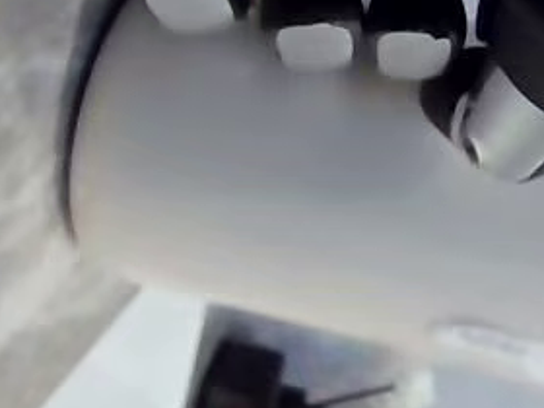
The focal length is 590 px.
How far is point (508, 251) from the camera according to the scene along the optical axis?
0.121 metres

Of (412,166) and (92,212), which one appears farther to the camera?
(92,212)

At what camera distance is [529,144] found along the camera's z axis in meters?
0.095

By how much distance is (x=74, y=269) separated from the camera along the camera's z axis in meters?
0.162

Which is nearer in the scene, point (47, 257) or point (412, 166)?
point (412, 166)

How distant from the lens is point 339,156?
0.408 ft

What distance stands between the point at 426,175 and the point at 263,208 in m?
0.036

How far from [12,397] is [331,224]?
0.277 ft

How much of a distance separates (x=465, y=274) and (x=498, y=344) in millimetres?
18

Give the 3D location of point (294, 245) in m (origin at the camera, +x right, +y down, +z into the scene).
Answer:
(0.005, 0.009, 0.131)

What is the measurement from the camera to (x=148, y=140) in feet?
0.439

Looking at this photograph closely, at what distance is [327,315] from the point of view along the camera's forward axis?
138mm

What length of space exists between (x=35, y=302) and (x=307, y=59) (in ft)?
0.275

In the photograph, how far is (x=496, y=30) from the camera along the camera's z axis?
0.260 ft

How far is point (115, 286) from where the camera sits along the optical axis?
19.5 centimetres

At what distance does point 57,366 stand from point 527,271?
0.415ft

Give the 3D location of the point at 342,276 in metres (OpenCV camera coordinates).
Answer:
(0.016, 0.016, 0.131)

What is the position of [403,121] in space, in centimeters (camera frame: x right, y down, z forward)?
(2.8, -1.8, 12.1)

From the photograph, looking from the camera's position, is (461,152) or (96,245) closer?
(461,152)

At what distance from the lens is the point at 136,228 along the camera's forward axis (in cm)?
14.1
